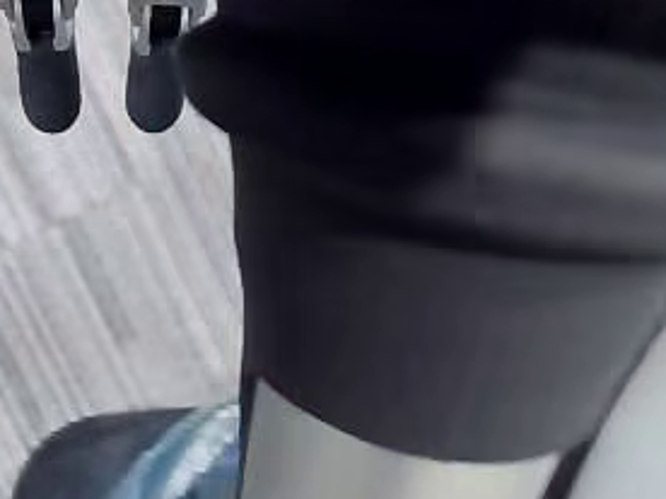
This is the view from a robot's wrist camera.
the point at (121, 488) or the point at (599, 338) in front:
the point at (599, 338)
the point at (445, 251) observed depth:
62 mm
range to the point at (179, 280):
675 mm
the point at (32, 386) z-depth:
576 mm
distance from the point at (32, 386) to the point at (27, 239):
124 mm
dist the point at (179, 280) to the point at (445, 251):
633 mm
